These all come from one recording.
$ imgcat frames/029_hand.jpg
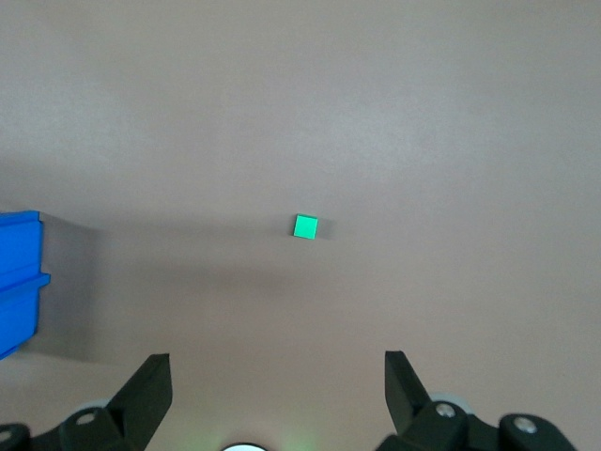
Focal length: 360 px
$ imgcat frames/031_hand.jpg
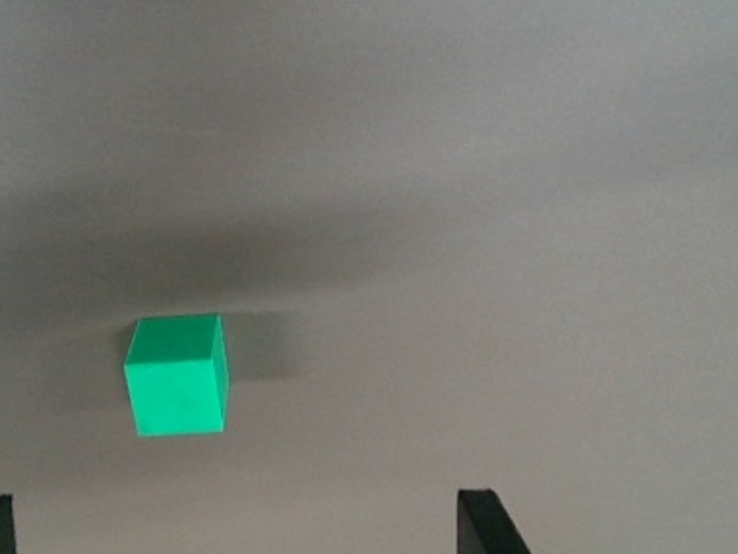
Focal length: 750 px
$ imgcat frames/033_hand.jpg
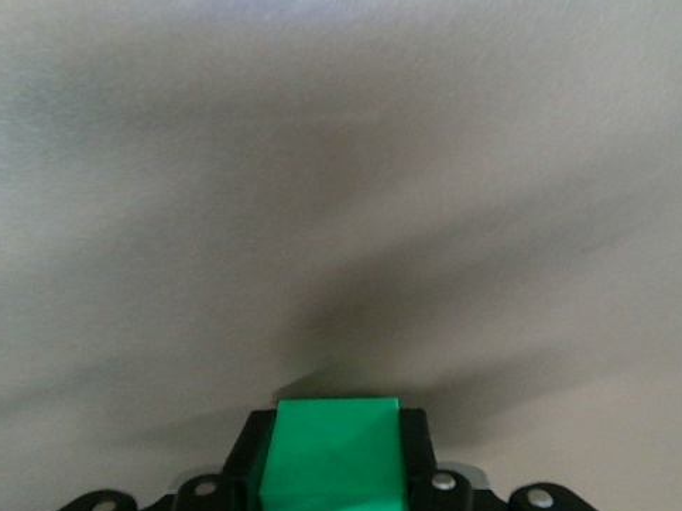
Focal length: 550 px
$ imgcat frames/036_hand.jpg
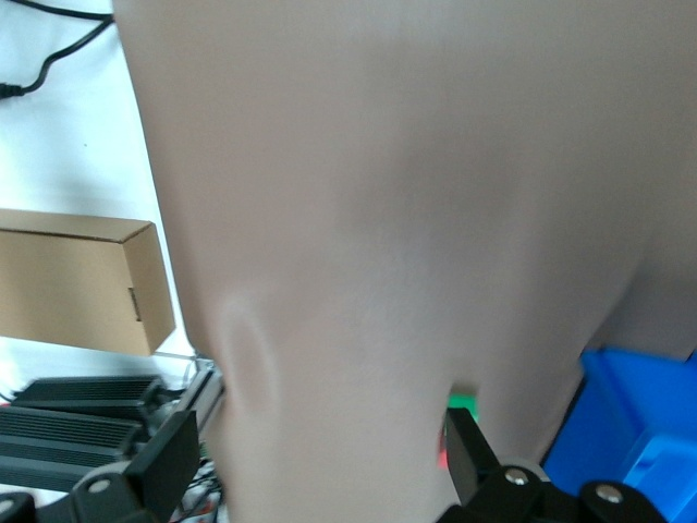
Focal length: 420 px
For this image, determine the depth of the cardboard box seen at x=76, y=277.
The depth is 47.6 cm.
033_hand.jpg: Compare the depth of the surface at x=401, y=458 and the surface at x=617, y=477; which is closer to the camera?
Closer: the surface at x=401, y=458
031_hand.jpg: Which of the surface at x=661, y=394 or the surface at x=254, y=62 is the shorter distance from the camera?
the surface at x=254, y=62
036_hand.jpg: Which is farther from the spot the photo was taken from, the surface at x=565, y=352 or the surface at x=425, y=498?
The surface at x=425, y=498 lies farther out.
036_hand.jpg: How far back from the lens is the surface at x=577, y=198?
The surface at x=577, y=198 sits about 42.2 cm away.
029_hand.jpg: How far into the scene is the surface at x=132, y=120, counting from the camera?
62.8 cm or so.
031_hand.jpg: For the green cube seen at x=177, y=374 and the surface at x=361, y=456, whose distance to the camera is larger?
The surface at x=361, y=456 is the farther one.
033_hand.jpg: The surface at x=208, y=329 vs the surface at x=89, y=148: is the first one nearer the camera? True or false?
false
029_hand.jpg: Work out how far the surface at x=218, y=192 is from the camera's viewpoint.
Estimated at 64.1 cm.
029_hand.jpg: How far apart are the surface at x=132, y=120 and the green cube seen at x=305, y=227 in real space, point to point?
Around 35.4 cm.
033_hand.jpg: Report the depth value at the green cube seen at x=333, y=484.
The depth is 13.1 cm.
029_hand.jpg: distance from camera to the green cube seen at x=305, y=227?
Looks like 60.9 cm.
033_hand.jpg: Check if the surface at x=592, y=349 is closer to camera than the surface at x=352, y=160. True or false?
false
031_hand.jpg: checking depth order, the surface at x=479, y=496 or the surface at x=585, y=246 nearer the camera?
I'd say the surface at x=479, y=496.
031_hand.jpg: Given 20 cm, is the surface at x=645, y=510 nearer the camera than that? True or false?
false
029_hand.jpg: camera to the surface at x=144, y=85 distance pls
Somewhere near 61.7 cm.
